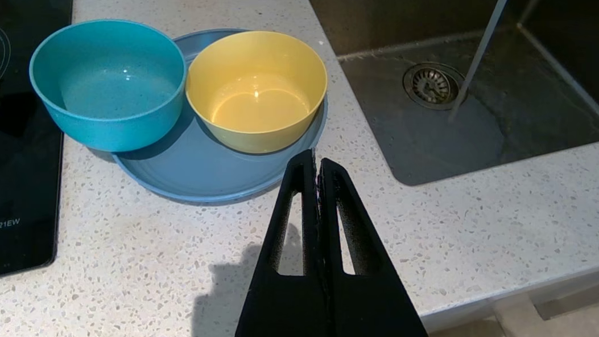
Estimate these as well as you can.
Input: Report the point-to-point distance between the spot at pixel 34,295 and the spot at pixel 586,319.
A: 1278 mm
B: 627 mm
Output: A
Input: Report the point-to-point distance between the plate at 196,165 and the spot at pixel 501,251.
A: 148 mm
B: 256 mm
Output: B
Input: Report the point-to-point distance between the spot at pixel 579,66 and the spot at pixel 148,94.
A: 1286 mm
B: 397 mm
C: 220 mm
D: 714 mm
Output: D
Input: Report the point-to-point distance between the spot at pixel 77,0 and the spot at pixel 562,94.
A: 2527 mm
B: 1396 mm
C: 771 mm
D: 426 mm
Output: C
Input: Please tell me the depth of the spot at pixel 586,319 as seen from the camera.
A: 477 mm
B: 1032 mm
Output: B
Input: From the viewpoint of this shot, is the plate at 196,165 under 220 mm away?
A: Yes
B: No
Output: B
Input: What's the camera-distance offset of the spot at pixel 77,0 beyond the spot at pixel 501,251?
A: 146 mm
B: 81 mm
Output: A
